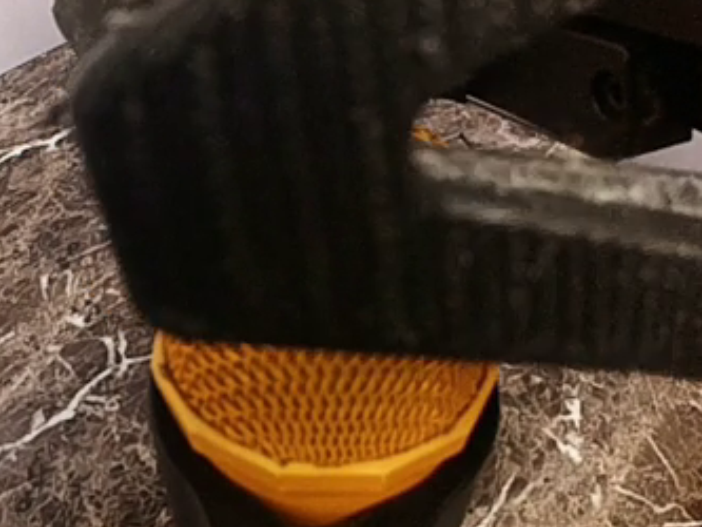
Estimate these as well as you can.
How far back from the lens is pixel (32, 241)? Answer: Its depth is about 46.7 cm.
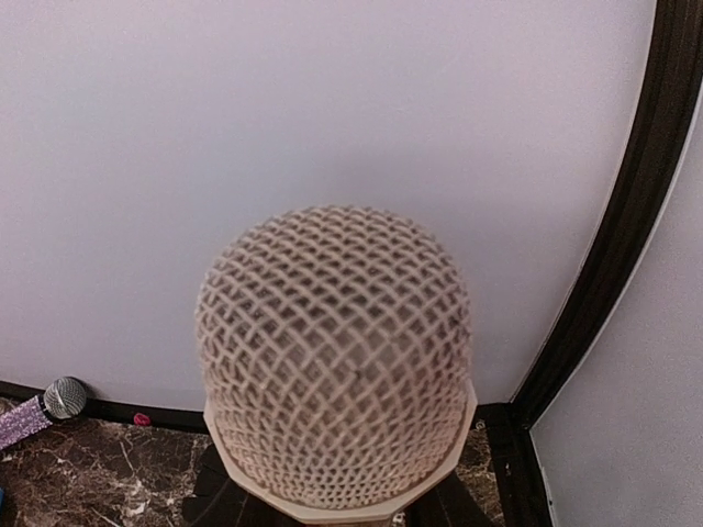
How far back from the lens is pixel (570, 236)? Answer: Its depth is about 25.4 cm.
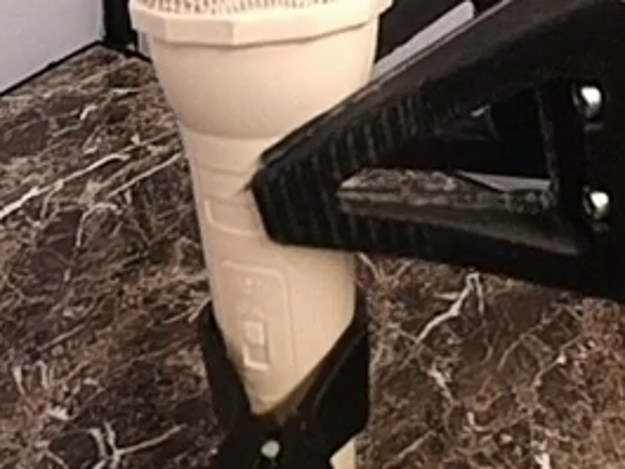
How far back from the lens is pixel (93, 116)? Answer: Its depth is about 73.5 cm.
